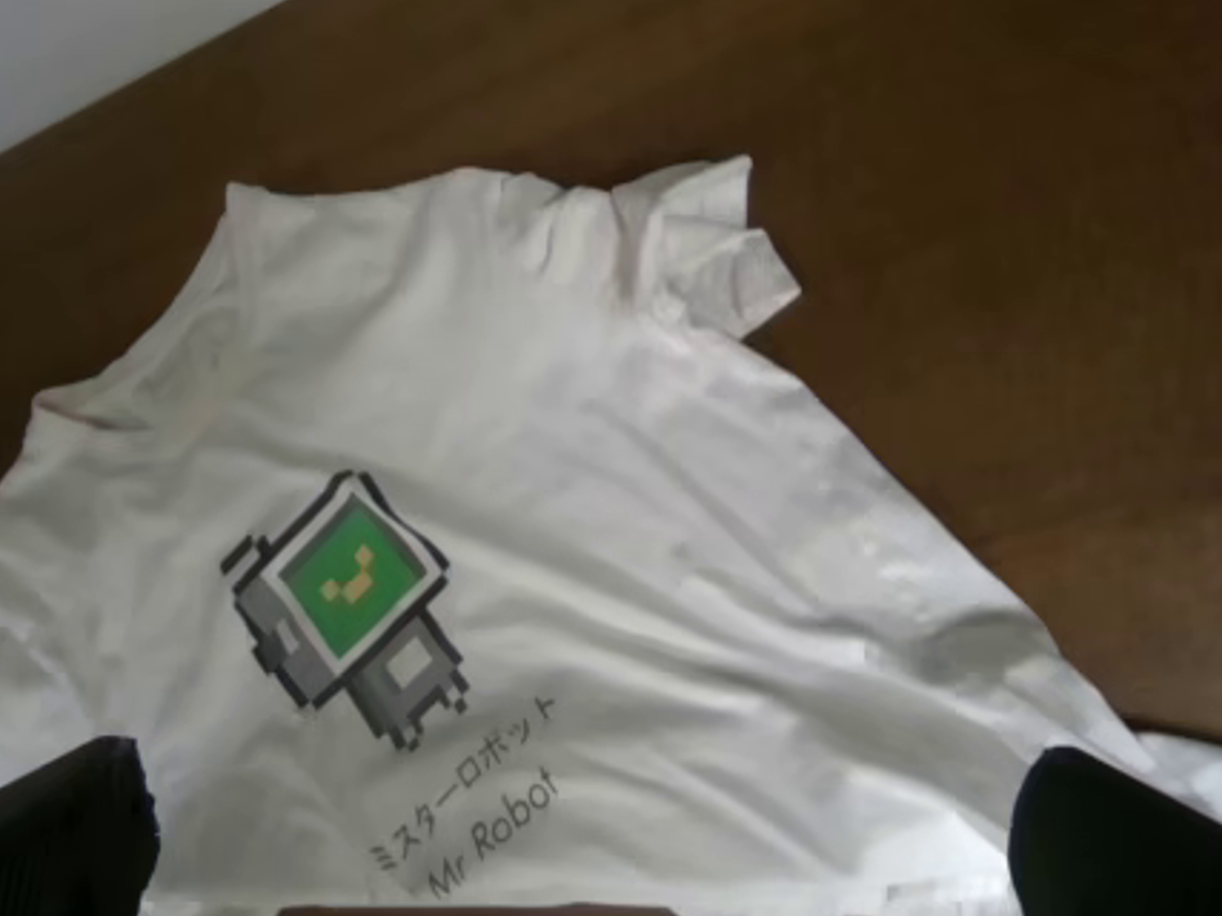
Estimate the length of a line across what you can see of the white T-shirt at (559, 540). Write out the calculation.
True span ≈ 33.8 cm
Endpoints: (559, 190), (559, 900)
Span in pixels = 900 − 190 = 710 px
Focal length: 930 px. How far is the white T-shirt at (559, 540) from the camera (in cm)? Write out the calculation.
Distance from the camera = focal length × true span ÷ span in pixels = 930 × 33.8 ÷ 710 = 44.3 cm
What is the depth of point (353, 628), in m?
0.47
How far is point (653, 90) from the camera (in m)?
0.46
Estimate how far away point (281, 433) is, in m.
0.50
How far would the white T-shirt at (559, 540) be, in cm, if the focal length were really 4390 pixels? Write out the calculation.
Distance from the camera = focal length × true span ÷ span in pixels = 4390 × 33.8 ÷ 710 = 209.0 cm
